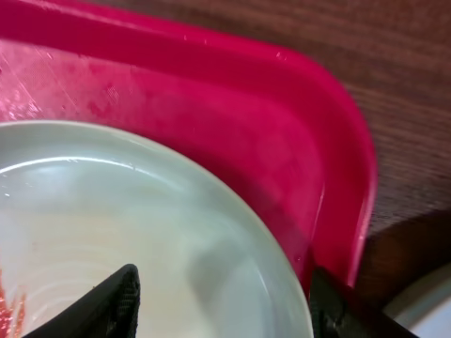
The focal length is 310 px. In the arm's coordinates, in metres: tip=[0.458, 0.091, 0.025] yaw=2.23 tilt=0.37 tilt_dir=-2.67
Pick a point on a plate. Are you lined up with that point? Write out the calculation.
Plate: at (65, 200)
Where the gripper would land: (219, 250)
Gap right in the picture ≈ -0.060 m
Gap up in the picture ≈ 0.020 m
Picture right, in the arm's axes = (cos(yaw), sin(yaw)) = (cos(2.23), sin(2.23)) = (-0.612, 0.790)
Picture up, in the arm's axes = (-sin(yaw), cos(yaw)) = (-0.790, -0.612)
Move = gap right * picture right + gap up * picture up = -0.060 * (-0.612, 0.790) + 0.020 * (-0.790, -0.612) = (0.021, -0.060) m
New position = tip + move = (0.458, 0.091) + (0.021, -0.060) = (0.479, 0.031) m
Length of the move = sqrt(0.021^2 + (-0.060)^2) = 0.064 m
Lined up (within 0.02 m)? 0.064 >= 0.02, so no
